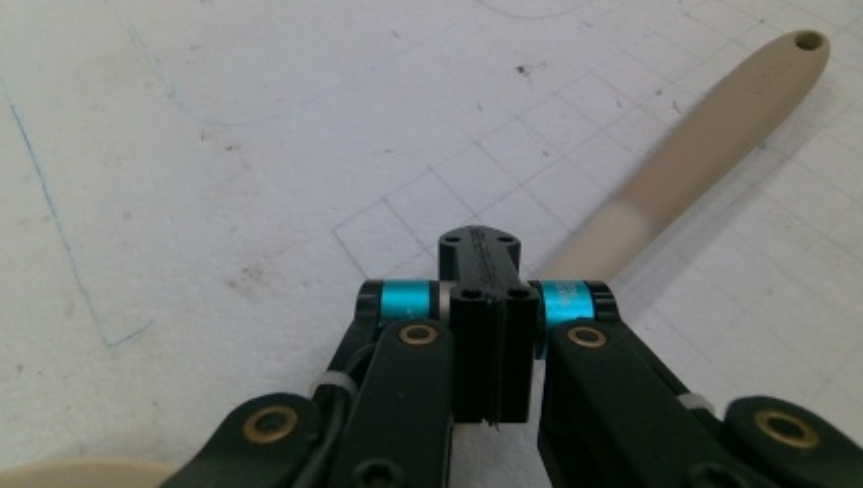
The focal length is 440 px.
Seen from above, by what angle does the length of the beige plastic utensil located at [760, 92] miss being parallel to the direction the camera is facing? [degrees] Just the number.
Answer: 53
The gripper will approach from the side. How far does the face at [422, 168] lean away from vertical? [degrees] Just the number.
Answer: 90
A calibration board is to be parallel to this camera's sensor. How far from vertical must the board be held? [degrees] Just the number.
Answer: 60
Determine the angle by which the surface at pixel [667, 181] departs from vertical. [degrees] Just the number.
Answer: 82
